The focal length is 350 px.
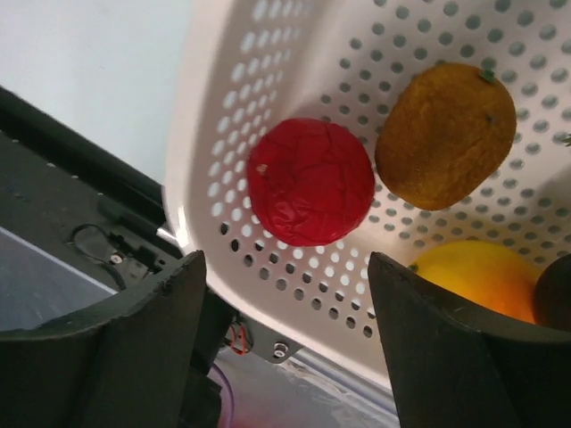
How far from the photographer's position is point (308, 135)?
0.17 m

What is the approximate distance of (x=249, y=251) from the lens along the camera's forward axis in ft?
0.63

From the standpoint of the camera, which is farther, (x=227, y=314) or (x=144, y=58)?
(x=227, y=314)

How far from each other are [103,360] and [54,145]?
0.27 metres

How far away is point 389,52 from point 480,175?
0.07 metres

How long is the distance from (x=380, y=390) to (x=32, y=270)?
0.39 metres

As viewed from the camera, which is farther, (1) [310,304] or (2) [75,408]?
(1) [310,304]

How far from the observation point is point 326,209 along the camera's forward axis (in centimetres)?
16.4

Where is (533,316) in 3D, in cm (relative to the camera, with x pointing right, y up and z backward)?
(12.9, -5.3, -18.2)

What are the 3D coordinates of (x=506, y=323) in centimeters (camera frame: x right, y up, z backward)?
(4.6, -2.3, -7.3)

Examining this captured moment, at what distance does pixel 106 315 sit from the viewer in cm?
8.0

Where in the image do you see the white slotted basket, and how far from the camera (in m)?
(219, 116), 0.138 m

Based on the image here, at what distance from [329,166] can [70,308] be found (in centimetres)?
39.4

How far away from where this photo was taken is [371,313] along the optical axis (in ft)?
0.69

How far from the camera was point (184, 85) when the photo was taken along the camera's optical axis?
120mm

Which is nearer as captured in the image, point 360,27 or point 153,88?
point 360,27

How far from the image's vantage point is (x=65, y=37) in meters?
0.21

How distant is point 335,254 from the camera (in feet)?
0.73
